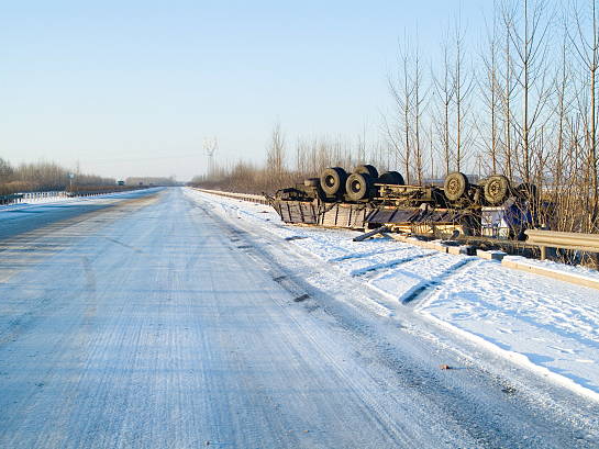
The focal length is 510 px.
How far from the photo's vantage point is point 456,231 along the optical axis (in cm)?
1460

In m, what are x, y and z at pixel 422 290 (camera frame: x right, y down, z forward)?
(1.96, 1.05, 7.99)

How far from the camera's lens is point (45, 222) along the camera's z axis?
2366 cm

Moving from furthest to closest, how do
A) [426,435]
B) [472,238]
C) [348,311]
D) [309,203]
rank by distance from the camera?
1. [309,203]
2. [472,238]
3. [348,311]
4. [426,435]

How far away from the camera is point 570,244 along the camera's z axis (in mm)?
9287

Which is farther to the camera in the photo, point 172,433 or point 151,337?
point 151,337

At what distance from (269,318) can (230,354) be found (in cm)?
144

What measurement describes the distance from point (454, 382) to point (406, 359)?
0.66 m

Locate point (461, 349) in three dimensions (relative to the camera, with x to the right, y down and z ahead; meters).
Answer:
(1.67, 1.29, 5.18)

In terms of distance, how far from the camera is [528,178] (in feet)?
41.0

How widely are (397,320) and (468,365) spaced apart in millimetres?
1669

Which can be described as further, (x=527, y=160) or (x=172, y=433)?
(x=527, y=160)

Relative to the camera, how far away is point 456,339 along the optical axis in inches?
217

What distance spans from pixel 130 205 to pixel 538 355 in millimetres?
42486

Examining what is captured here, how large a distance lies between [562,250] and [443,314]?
6.96 m

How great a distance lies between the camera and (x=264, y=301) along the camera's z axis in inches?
296

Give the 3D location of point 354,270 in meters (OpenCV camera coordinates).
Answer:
(1.07, 0.90, 9.82)

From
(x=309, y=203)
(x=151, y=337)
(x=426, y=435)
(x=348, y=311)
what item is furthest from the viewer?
(x=309, y=203)

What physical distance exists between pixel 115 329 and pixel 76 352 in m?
0.83

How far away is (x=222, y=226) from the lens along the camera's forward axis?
2157 cm

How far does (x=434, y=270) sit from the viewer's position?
9.58 metres

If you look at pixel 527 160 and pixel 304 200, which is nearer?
pixel 527 160

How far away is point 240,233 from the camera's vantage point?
18.5 meters
